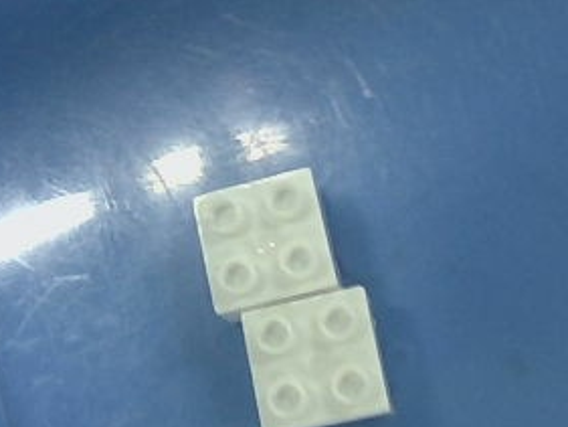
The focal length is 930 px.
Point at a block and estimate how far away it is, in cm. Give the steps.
Pixel: (312, 347)
Edges: (250, 376), (377, 349)
Apparent size = √((377 − 250)² + (376 − 349)²) = 130 px
Actual size ≈ 3.1 cm
Distance = focal length × actual size / apparent size = 930 × 3.1 / 130 = 22.2 cm
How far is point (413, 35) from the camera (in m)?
0.26
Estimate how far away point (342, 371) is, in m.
0.22
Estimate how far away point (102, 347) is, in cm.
25.5
